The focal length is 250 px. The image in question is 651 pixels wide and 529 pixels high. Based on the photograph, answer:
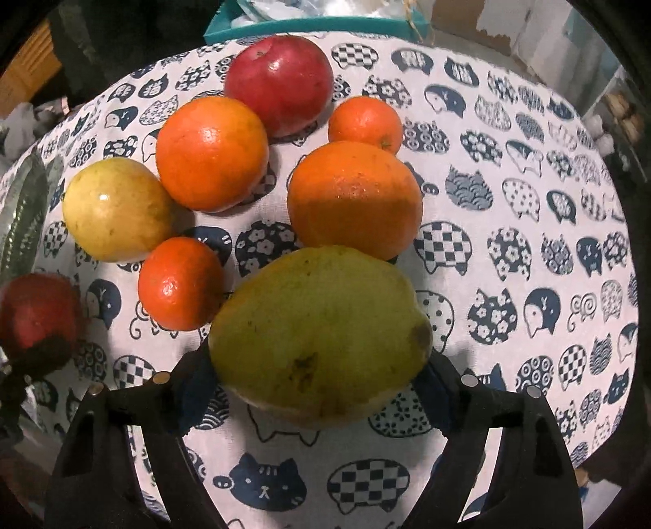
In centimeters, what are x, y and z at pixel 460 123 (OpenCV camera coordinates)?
(12.0, -11.5, 15.7)

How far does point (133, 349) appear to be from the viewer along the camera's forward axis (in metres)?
0.122

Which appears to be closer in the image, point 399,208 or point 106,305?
point 399,208

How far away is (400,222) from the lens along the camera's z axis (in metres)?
0.095

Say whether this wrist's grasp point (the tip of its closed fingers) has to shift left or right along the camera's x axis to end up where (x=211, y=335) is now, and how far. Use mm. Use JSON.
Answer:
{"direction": "left", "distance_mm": 39}

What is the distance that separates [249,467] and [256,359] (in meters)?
0.082

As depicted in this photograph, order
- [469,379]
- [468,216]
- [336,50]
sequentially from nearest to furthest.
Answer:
[469,379] → [468,216] → [336,50]

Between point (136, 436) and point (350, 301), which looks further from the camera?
point (136, 436)

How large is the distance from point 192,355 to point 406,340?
0.078 m

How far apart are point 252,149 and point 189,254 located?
58 mm

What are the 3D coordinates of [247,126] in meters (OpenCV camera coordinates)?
(-0.032, -0.066, 0.106)

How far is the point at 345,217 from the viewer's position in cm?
9.4

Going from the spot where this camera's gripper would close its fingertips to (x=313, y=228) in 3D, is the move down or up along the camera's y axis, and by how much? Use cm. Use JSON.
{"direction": "up", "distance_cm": 5.1}

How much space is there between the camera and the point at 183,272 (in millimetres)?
99

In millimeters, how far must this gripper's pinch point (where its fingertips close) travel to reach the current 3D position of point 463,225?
112

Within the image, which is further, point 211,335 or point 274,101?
point 274,101

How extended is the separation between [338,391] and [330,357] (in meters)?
0.011

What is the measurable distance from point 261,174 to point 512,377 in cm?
19.2

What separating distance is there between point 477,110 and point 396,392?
22.9 cm

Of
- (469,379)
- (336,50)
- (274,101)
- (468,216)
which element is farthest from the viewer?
(336,50)

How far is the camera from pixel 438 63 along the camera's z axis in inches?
6.12

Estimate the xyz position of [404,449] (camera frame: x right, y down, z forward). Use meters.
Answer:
(0.046, 0.095, 0.096)

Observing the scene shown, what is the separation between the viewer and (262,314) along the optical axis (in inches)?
2.81

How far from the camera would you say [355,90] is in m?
0.165

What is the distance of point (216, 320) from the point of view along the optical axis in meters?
0.084

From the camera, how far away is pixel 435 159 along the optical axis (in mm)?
152

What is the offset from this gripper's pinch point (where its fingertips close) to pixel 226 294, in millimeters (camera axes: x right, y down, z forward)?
(-50, -19, 3)
